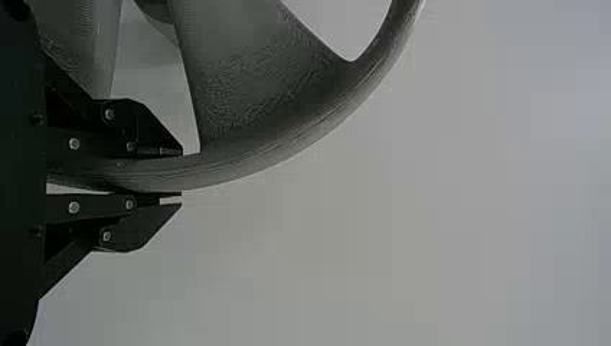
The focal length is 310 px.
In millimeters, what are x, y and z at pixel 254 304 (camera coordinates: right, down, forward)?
(-44, 109, 262)

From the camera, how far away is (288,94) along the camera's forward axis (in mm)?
148

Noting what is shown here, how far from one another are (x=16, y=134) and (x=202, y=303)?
218 millimetres

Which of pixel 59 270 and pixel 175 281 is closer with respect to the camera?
pixel 59 270

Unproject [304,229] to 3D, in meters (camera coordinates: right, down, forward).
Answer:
(-0.002, 0.047, 0.272)

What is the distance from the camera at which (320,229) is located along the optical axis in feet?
0.899

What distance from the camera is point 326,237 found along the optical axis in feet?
0.899

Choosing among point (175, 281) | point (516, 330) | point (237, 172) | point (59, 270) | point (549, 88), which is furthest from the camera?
point (549, 88)

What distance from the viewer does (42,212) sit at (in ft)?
0.254

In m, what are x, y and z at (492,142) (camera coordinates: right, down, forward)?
(0.181, -0.033, 0.302)

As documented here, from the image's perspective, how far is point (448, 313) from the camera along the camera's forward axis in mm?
281

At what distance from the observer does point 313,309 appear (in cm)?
26.7

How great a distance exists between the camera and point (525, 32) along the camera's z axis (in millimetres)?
319

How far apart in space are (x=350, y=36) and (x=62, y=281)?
32.4 centimetres

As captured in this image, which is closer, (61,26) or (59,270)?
(59,270)

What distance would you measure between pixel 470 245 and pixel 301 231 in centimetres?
15.9

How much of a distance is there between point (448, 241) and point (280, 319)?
167mm

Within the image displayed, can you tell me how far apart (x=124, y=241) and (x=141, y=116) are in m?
0.049

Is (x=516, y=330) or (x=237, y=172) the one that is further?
(x=516, y=330)

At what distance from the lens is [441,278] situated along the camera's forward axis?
28.3 centimetres

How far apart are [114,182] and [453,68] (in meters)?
0.306

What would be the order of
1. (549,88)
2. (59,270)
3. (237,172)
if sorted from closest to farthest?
(59,270) < (237,172) < (549,88)

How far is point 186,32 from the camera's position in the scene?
0.145 metres
